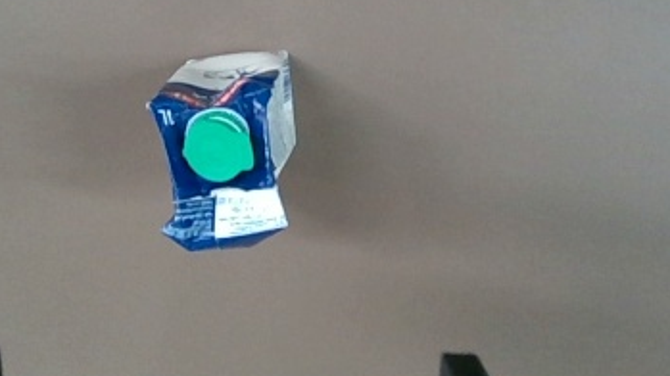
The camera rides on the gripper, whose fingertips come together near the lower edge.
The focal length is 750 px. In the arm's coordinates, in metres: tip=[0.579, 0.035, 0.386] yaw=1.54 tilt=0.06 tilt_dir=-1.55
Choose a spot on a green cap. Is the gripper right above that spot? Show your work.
Green cap: at (219, 154)
Where the gripper would land: (275, 179)
Offset right in the picture ≈ -0.025 m
Offset up in the picture ≈ 0.013 m
Picture right, in the arm's axes = (cos(yaw), sin(yaw)) = (cos(1.54), sin(1.54)) = (0.031, 1.000)
Picture up, in the arm's axes = (-sin(yaw), cos(yaw)) = (-1.000, 0.031)
Move = offset right × picture right + offset up × picture up = -0.025 × (0.031, 1.000) + 0.013 × (-1.000, 0.031) = (-0.014, -0.025) m
Goal = tip + move = (0.579, 0.035) + (-0.014, -0.025) = (0.565, 0.010) m
Distance to move = √((-0.014)² + (-0.025)²) = 0.029 m
Lined up (within 0.02 m)? 0.029 ≥ 0.02, so no
